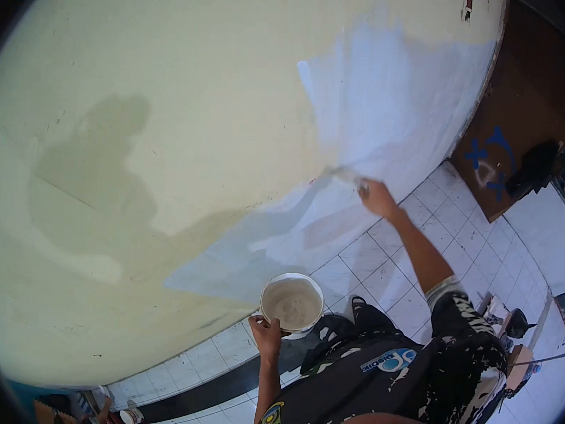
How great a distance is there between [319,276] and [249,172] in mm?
1302

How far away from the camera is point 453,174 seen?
1785 millimetres

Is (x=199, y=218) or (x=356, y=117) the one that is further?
(x=356, y=117)

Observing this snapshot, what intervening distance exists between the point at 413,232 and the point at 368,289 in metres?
1.181

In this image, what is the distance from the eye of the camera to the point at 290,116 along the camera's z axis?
0.399 m

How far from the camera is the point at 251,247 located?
0.706 m

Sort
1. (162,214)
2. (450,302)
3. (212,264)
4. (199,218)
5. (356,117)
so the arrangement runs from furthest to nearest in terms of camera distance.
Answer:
(212,264) → (356,117) → (199,218) → (162,214) → (450,302)

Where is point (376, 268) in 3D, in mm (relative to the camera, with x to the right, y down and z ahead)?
(697, 427, 1481)

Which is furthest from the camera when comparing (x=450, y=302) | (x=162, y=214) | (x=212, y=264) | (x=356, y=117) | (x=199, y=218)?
(x=212, y=264)

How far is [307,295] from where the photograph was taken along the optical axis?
0.752 m

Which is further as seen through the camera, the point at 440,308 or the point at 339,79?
the point at 339,79

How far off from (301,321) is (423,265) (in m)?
0.471

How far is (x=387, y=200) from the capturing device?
0.481 meters

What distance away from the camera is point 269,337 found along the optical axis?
1.542ft

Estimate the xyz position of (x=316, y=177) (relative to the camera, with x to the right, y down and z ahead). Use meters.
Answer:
(0.099, -0.099, 0.623)

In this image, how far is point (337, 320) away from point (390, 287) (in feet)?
1.622

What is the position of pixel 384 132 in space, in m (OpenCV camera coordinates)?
(0.352, -0.277, 0.657)

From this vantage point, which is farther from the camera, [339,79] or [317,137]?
[317,137]

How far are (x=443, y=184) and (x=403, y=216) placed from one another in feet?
6.041

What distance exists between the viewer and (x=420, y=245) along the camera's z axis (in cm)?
40.4

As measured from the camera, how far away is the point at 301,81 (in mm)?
347

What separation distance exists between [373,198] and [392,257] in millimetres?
1233

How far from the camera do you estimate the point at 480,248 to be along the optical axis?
1.346 m
